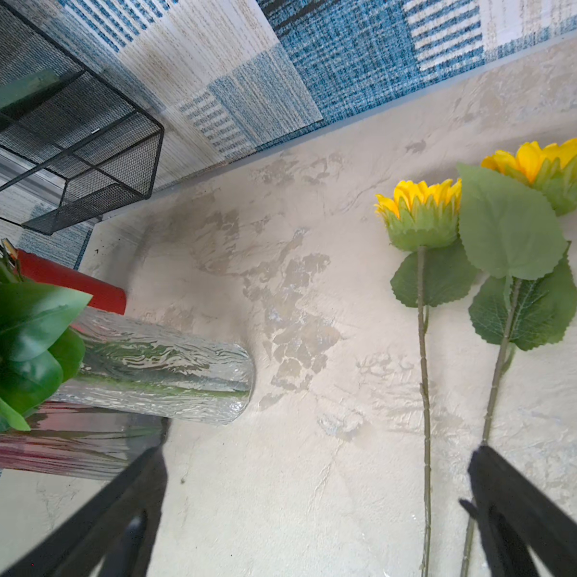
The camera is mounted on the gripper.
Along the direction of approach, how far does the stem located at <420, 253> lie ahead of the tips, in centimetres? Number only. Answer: 20.8
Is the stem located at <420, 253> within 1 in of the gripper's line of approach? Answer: No
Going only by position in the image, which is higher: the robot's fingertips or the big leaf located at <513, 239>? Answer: The big leaf located at <513, 239>
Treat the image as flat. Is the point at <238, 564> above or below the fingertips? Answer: Below
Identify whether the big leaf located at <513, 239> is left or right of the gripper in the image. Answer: right
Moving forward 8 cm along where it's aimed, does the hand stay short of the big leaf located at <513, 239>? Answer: Yes
